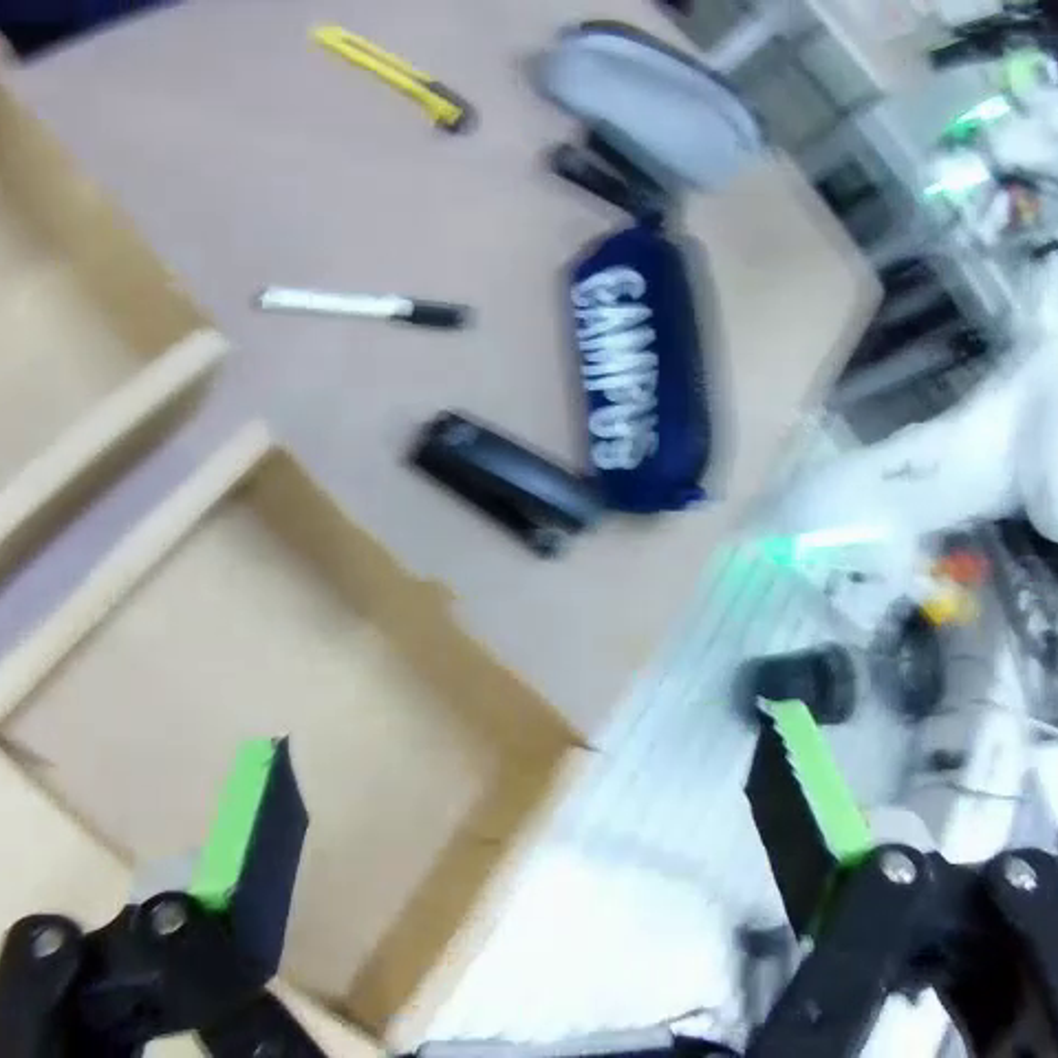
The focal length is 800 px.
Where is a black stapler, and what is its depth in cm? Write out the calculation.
Position in the image: (494, 481)
Edges: (431, 421), (583, 531)
Size in pixels = sqrt((583 - 431)**2 + (531 - 421)**2) = 188 px
Physical size ~ 11.3 cm
Depth = focal length * physical size / size in pixels = 800 * 11.3 / 188 = 48.1 cm
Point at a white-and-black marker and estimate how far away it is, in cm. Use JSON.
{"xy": [362, 309], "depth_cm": 49.7}
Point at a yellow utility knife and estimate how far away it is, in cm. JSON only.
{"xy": [395, 73], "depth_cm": 56.4}
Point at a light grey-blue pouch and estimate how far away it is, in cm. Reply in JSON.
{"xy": [649, 100], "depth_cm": 64.9}
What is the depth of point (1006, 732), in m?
0.90
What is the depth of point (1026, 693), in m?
0.95
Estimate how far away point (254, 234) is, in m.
0.47
